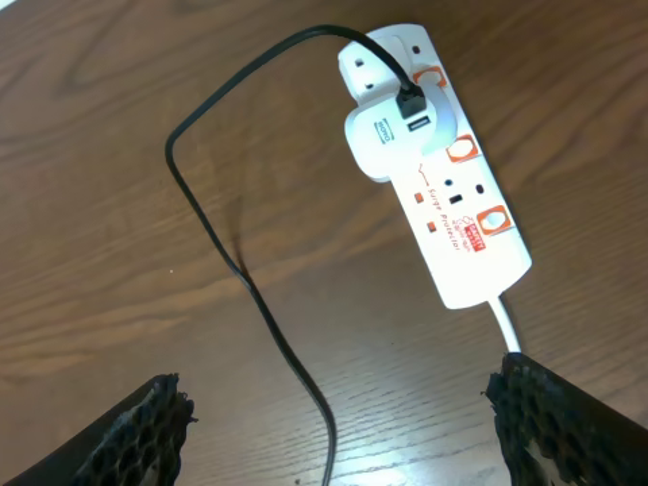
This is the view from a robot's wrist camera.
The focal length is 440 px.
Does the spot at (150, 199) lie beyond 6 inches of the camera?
yep
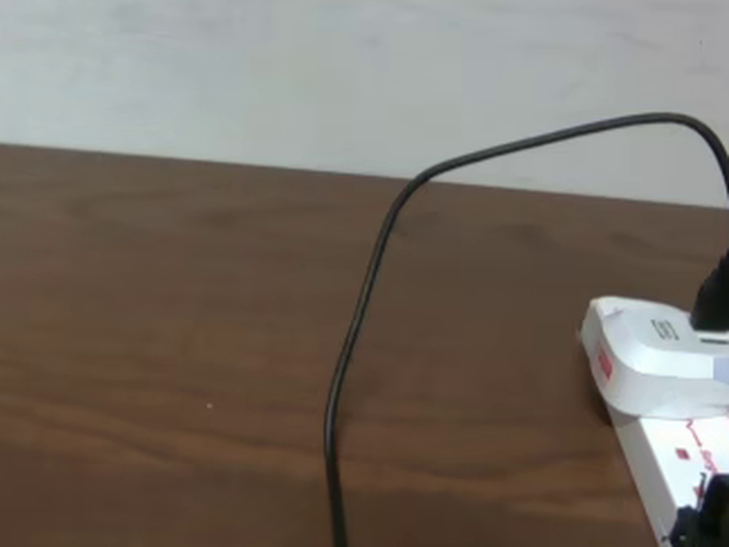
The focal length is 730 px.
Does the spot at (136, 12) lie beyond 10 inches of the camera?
yep
